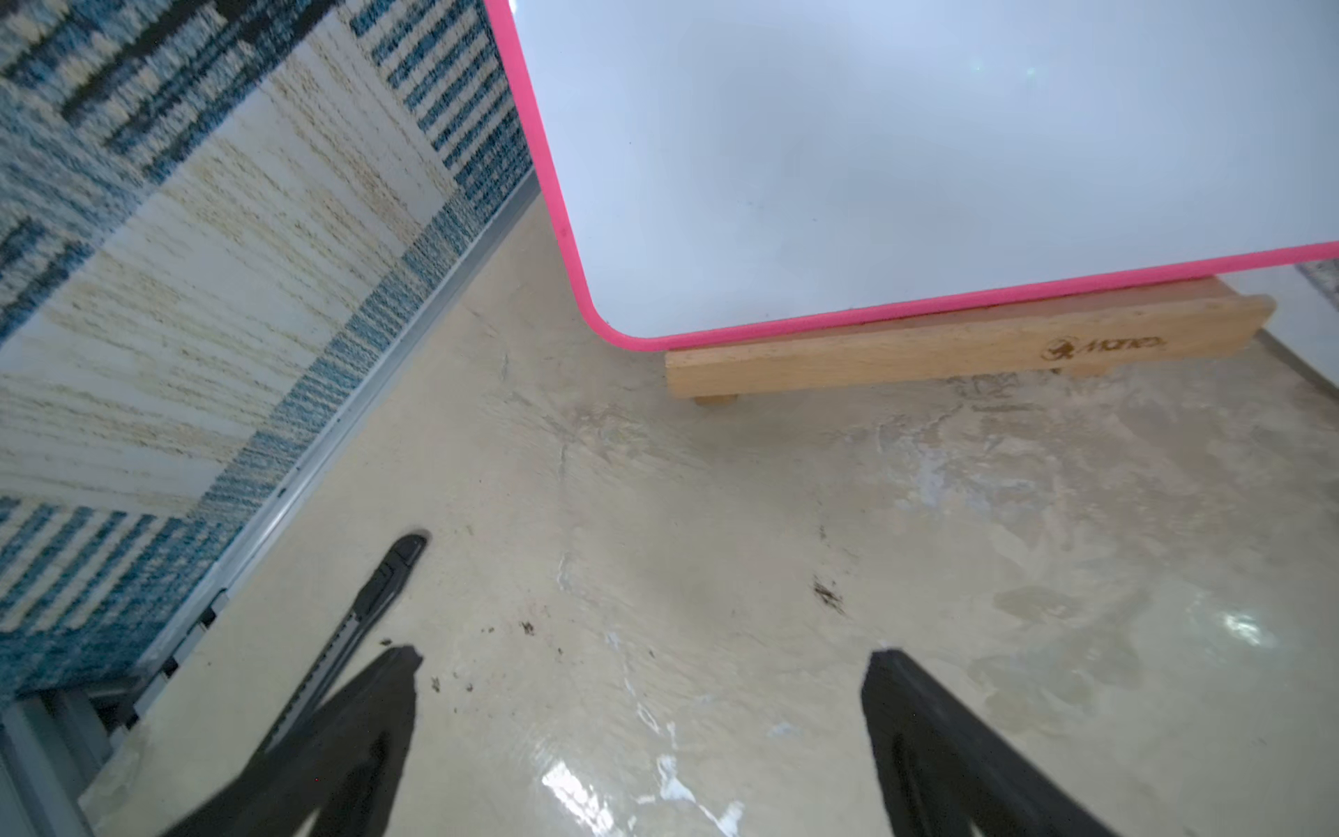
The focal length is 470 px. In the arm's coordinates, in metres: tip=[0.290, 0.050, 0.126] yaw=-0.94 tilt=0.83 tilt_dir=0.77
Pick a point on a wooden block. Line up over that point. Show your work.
Wooden block: pixel (1192, 318)
Spot straight below the gripper: (689, 627)
Gap right in the picture ≈ 0.168 m
Gap up in the picture ≈ 0.090 m
Picture right, in the arm's axes = (cos(yaw), sin(yaw)) = (cos(-0.94), sin(-0.94)) = (0.590, -0.808)
Picture up, in the arm's axes = (-sin(yaw), cos(yaw)) = (0.808, 0.590)
Move = gap right × picture right + gap up × picture up = 0.168 × (0.590, -0.808) + 0.090 × (0.808, 0.590) = (0.172, -0.083) m
Target = tip + move = (0.290, 0.050) + (0.172, -0.083) = (0.462, -0.033) m
Length of the move = √(0.172² + (-0.083)²) = 0.191 m
Lined up to begin with (within 0.02 m)? 0.191 ≥ 0.02, so no
